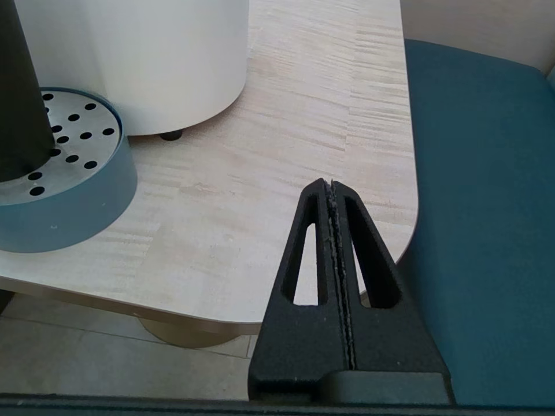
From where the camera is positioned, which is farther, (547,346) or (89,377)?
(89,377)

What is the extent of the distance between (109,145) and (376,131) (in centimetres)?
24.8

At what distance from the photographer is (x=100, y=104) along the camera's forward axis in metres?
0.289

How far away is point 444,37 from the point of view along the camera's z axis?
3.920 feet

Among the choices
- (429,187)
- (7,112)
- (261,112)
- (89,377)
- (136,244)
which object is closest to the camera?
(7,112)

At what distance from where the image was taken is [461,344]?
545mm

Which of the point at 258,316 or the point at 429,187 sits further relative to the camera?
the point at 429,187

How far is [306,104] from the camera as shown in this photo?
1.292ft

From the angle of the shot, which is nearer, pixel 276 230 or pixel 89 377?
pixel 276 230

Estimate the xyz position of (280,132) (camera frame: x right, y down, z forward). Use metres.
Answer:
(0.004, -0.074, 0.362)

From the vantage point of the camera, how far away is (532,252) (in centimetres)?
67.0

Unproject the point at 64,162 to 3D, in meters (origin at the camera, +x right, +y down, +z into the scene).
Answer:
(-0.140, -0.030, 0.250)

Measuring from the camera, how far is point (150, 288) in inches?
9.78

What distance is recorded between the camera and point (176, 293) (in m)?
0.247

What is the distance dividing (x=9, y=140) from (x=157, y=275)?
0.118m

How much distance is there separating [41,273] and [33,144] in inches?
3.30

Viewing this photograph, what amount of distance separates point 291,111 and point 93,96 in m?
0.182

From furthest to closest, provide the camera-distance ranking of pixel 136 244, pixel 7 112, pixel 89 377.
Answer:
1. pixel 89 377
2. pixel 136 244
3. pixel 7 112

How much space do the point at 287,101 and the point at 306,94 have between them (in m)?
0.026

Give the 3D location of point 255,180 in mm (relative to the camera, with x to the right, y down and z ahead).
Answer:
(-18, -23, 317)

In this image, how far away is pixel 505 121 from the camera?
0.938 m

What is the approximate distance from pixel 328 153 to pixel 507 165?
680 millimetres

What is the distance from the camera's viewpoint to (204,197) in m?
0.302
